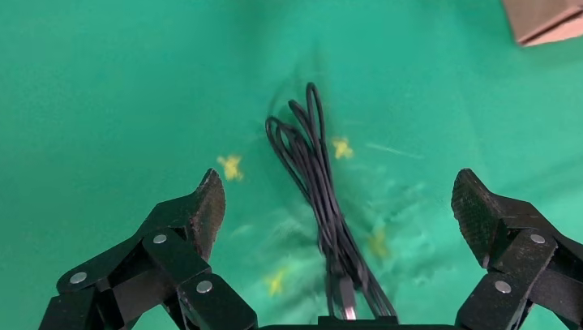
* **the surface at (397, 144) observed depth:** 22.2 cm
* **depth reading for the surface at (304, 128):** 21.4 cm
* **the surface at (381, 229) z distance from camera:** 21.0 cm
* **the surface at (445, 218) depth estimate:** 21.6 cm
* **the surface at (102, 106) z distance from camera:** 19.6 cm
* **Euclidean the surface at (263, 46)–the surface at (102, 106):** 9.7 cm
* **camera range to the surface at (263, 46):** 21.8 cm
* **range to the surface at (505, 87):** 23.9 cm
